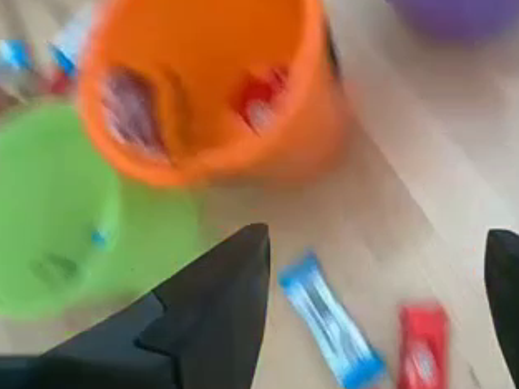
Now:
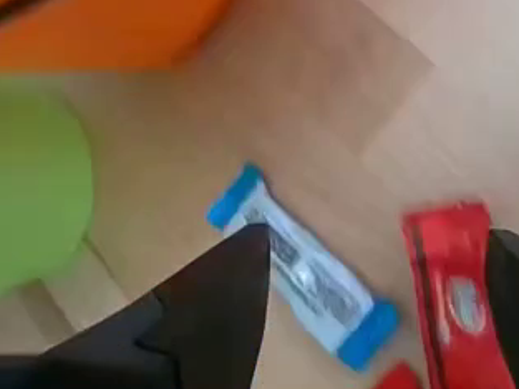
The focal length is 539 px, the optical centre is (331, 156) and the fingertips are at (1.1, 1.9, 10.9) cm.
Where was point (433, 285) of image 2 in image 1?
[409, 348]
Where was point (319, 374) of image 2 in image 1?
out of view
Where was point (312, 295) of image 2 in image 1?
[335, 341]
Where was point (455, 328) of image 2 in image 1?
[416, 374]
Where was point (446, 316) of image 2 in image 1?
[413, 367]
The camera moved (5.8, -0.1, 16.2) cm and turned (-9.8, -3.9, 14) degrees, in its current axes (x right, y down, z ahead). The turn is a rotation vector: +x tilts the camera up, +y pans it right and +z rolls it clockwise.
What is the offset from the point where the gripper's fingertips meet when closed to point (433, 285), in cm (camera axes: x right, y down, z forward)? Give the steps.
Same point in image 1: (409, 348)
Lens distortion: small
Corrected for the turn = (409, 348) rotated by (9.8, 3.9, -14) degrees = (475, 224)
Disparity in y = 224 - 285 = -61 px
Pixels from centre = 224 - 156 = 68 px
Depth = (focal length * move down - pixels from centre * move ahead) / disparity = (539 * (-0.1) - 68 * 16.2) / (-61) = (-53.9 - 1101.6) / (-61) = -1155.5 / (-61) = 18.9 cm
Right of the camera = (x - centre x) * depth / focal length = (433 - 331) * 18.9 / 539 = 3.6 cm
Down from the camera = (y - centre y) * depth / focal length = (285 - 156) * 18.9 / 539 = 4.5 cm
From the fingertips = (right, down, depth) - fingertips = (3.6, 4.5, 18.9) - (1.1, 1.9, 10.9) = (2.5, 2.6, 8.0) cm
Between the fingers? no
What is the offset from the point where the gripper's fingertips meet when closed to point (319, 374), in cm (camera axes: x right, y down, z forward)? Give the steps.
Same point in image 1: out of view, so can't triangulate
Depth by eye ~ 22.7 cm
Right of the camera = (x - centre x) * depth / focal length = (319 - 331) * 22.7 / 539 = -0.5 cm
Down from the camera = (y - centre y) * depth / focal length = (374 - 156) * 22.7 / 539 = 9.2 cm
From the fingertips = (right, down, depth) - fingertips = (-0.5, 9.2, 22.7) - (1.1, 1.9, 10.9) = (-1.6, 7.3, 11.8) cm
Between the fingers? no
